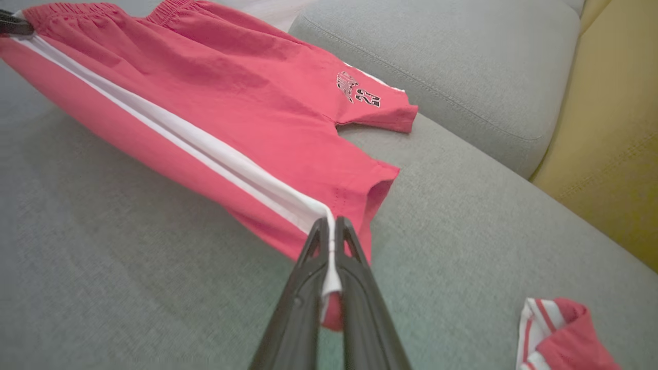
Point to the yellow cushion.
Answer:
(616, 154)

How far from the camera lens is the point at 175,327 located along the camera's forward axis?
0.146 metres

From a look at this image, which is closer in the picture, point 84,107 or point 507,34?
point 84,107

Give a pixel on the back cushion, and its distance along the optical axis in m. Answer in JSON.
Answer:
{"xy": [437, 61], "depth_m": 0.437}

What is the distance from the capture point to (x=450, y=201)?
0.231 m

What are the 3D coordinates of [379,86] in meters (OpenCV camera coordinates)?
(0.062, -0.148, 0.313)

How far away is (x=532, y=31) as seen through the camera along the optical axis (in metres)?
0.597

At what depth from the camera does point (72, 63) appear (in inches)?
6.27

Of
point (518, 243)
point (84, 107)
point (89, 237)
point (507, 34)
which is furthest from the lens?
point (507, 34)

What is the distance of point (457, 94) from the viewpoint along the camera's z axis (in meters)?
0.418

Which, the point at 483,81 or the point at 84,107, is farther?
the point at 483,81

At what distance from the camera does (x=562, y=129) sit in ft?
1.460

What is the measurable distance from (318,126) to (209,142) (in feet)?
0.352

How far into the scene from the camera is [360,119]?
0.260 metres

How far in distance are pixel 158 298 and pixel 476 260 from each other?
22.6 centimetres

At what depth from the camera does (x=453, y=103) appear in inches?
16.49

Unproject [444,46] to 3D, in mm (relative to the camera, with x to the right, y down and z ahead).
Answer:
(211, -291, 456)

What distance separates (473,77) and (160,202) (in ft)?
1.615

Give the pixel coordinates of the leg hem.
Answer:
(382, 174)

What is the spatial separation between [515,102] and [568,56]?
414 millimetres
